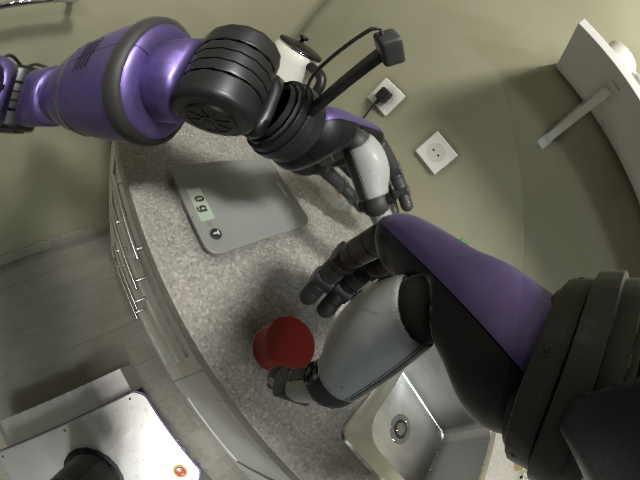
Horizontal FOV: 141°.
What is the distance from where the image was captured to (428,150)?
2.015 feet

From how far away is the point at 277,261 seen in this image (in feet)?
1.359

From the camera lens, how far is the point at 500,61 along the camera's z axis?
428 mm

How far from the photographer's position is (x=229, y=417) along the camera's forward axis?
0.462 metres

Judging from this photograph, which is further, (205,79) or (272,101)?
(272,101)

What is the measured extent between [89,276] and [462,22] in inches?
65.19

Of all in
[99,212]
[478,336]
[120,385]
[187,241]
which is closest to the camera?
[478,336]

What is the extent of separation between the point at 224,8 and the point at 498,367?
2.964 ft

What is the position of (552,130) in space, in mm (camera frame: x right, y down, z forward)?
(541, -255, 392)

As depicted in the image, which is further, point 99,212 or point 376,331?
point 99,212

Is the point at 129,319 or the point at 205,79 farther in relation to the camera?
the point at 129,319

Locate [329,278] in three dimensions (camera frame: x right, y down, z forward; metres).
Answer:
(0.011, 0.043, 0.290)

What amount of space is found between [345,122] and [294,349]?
27.1cm

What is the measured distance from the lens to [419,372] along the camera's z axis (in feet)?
2.149

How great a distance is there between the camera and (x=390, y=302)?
0.123 metres

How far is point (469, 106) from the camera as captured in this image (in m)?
0.520

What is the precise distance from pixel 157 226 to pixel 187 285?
0.095 metres

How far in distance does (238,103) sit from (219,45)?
0.058 meters

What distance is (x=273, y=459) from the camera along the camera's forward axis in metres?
0.255

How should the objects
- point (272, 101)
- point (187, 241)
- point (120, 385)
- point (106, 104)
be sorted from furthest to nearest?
point (120, 385) > point (187, 241) > point (272, 101) > point (106, 104)

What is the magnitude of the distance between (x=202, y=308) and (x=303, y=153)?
223 mm

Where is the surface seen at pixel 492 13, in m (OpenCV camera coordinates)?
(0.450, -0.591, 0.381)

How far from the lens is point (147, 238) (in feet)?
0.961
